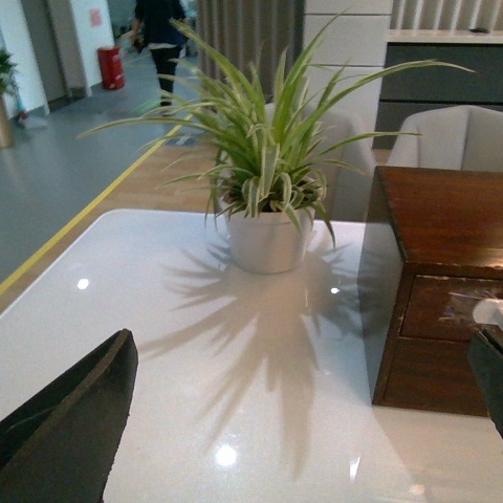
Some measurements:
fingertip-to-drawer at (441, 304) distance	13.5in
